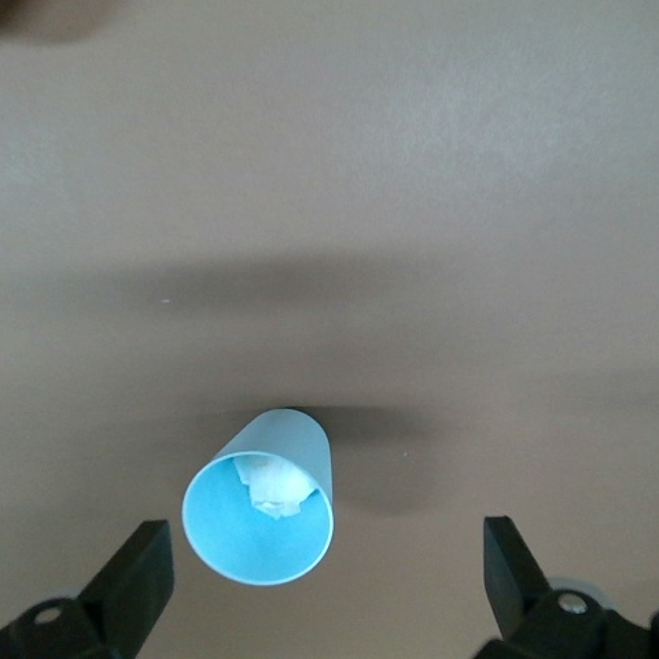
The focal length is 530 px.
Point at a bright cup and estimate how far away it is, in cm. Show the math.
Location: (258, 549)
Opposite edges: (254, 418), (260, 586)
Size in the image = √((260 - 254)² + (586 - 418)²) = 168 px
Actual size ≈ 9.0 cm
Depth = focal length · actual size / size in the image = 530 · 9.0 / 168 = 28.4 cm
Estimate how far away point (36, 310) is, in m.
0.33
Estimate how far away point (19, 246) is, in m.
0.32
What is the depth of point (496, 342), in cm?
31.7
